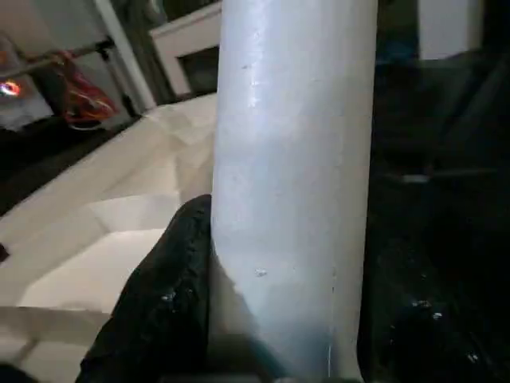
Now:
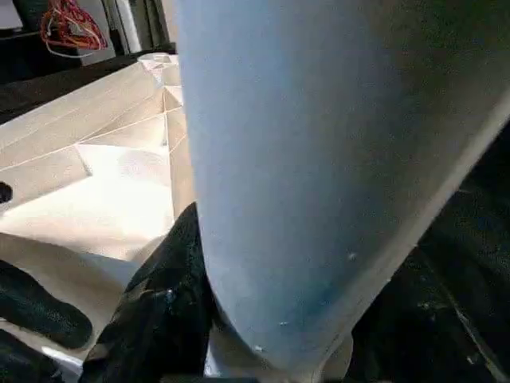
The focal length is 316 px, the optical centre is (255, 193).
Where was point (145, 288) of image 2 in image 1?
on the gripper
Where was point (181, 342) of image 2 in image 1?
on the gripper
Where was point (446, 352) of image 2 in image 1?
on the gripper
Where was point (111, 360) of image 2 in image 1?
on the gripper
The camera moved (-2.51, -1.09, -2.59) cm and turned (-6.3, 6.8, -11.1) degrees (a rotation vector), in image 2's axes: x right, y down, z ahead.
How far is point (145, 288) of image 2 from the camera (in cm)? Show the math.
Same point in image 1: it moves with the camera, so can't triangulate
Estimated depth ≈ 7.2 cm
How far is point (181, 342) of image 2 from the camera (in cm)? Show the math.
Same point in image 1: it moves with the camera, so can't triangulate
Estimated depth ≈ 7.3 cm
